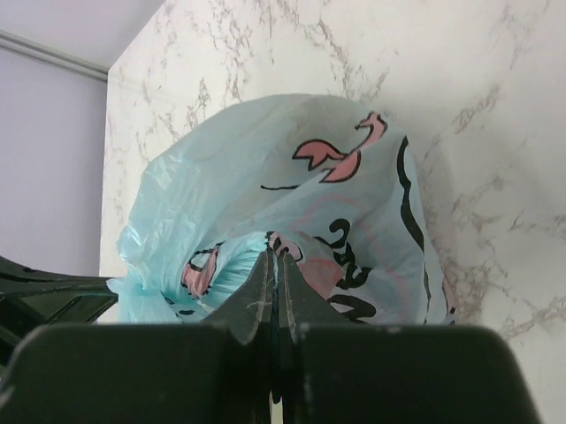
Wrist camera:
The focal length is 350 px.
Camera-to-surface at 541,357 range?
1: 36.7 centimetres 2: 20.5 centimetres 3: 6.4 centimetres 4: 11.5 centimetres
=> 2: 20.5 centimetres
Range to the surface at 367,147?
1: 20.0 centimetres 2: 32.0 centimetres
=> 1: 20.0 centimetres
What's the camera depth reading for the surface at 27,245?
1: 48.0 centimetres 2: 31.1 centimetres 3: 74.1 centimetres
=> 3: 74.1 centimetres
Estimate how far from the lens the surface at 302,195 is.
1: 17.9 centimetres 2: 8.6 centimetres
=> 1: 17.9 centimetres
